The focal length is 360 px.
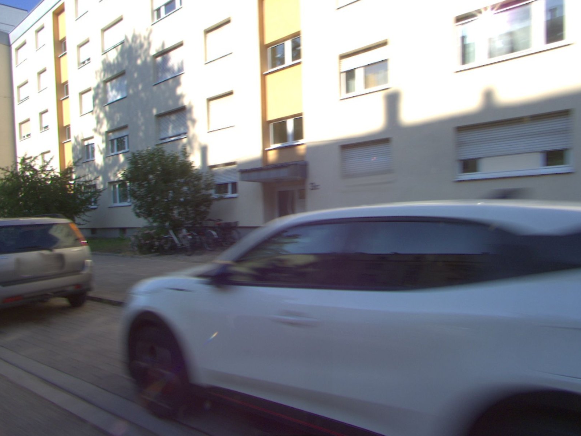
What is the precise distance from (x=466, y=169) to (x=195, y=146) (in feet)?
36.3

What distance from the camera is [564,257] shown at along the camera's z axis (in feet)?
4.66

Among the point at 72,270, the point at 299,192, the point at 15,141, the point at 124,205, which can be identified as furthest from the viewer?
the point at 15,141

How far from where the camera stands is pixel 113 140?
20976mm

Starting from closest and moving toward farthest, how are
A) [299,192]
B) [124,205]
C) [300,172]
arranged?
[300,172] → [299,192] → [124,205]

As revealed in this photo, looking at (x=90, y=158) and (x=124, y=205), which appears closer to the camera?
(x=124, y=205)

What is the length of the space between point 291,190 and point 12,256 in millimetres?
9475

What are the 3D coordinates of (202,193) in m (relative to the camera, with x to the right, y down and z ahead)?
(-3.35, -0.89, 13.73)

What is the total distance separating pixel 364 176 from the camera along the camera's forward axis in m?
11.3

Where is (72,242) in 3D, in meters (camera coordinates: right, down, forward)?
(-3.52, 0.37, 5.85)

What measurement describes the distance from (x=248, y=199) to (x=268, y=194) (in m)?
0.85

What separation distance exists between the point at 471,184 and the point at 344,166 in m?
3.92

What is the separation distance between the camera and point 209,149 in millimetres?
15327

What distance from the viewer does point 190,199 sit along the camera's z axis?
16.1 meters

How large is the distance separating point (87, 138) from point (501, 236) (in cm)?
2543

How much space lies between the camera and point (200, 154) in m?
15.8

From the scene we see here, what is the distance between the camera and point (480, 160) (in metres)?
9.67

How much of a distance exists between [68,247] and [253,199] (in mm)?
8444

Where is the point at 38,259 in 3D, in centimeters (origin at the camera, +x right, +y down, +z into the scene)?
(-376, 60, 542)

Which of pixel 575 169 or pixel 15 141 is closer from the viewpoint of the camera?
pixel 575 169

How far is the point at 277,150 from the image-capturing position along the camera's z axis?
13523mm

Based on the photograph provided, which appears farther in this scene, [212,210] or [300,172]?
[212,210]

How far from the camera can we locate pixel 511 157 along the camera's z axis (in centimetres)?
922
